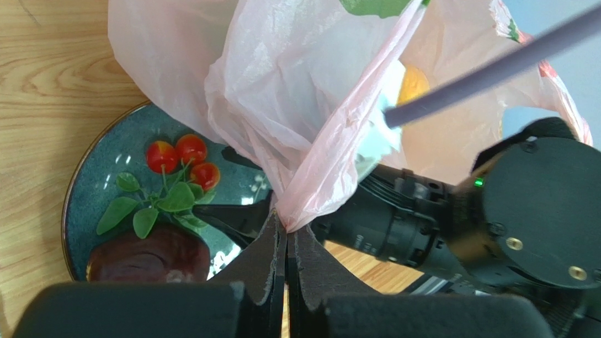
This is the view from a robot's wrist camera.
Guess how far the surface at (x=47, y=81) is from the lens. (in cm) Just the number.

24.8

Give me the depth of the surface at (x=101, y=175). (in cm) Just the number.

25.8

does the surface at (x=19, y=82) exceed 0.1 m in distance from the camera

Yep.

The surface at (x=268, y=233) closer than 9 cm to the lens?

Nope.

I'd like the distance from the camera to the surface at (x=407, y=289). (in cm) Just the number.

56.1

